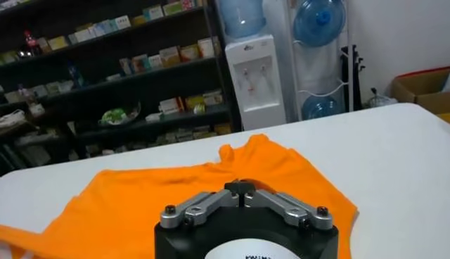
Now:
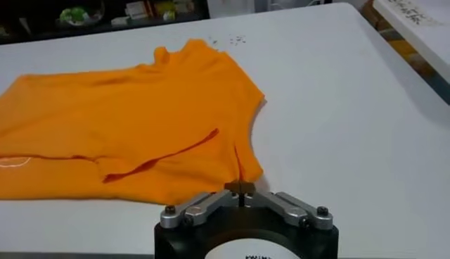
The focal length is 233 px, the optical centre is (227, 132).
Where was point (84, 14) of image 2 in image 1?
[123, 114]
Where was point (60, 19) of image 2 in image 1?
[102, 120]
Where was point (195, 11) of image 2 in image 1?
[223, 102]
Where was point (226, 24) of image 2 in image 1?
[274, 136]
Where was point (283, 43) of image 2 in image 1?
[357, 164]
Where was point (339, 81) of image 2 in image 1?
out of view
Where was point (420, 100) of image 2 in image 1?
out of view
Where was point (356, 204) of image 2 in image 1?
out of view
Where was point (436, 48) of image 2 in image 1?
out of view
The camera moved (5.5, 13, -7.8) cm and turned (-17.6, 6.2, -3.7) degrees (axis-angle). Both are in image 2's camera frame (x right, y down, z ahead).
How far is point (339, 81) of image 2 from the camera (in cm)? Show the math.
Same point in image 1: out of view, so can't triangulate
Depth by eye ≈ 36.6 cm
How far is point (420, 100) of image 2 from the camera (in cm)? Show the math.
Same point in image 1: out of view, so can't triangulate
Depth by eye ≈ 31.1 cm
